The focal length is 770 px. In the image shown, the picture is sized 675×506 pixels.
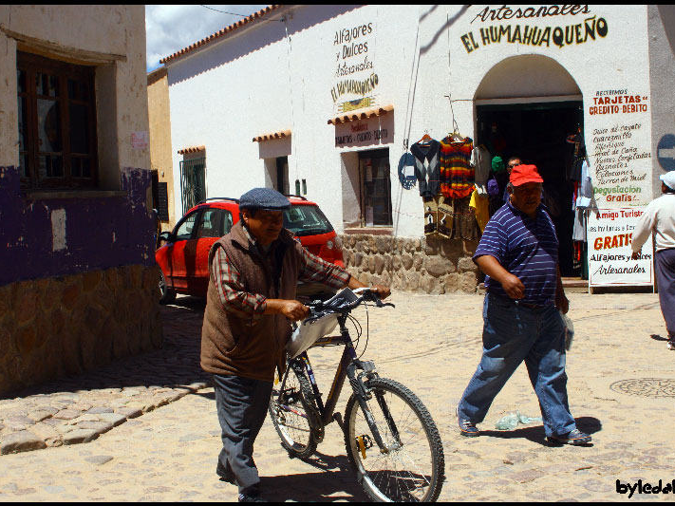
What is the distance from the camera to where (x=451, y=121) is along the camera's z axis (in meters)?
12.8

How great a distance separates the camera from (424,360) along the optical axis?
7932 millimetres

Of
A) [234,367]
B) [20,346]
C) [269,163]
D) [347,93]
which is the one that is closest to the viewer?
[234,367]

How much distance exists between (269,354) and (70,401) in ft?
9.87

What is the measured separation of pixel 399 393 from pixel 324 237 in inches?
272

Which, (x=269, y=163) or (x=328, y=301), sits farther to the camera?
(x=269, y=163)

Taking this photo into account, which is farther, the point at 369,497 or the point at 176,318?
the point at 176,318

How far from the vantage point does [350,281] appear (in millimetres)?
4562

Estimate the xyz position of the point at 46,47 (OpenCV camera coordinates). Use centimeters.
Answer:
(-273, -192, 727)

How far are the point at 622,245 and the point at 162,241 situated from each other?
7.51 metres

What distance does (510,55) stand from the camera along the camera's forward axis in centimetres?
1239

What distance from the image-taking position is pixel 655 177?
462 inches

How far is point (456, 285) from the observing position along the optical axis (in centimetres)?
1286

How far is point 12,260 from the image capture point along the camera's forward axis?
6.77 m

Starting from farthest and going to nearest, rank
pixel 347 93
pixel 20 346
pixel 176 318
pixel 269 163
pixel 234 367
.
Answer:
pixel 269 163 → pixel 347 93 → pixel 176 318 → pixel 20 346 → pixel 234 367

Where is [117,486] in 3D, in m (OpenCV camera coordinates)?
(-1.30, 1.38, 4.57)

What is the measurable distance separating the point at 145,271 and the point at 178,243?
370 centimetres

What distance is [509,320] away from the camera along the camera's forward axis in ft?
16.8

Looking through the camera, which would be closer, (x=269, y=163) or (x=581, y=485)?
(x=581, y=485)

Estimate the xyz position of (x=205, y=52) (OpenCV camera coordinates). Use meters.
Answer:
(-3.41, -5.18, 20.04)

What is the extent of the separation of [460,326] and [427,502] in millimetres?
6053

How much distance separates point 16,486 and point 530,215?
3646 mm

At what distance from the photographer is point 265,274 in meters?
4.28
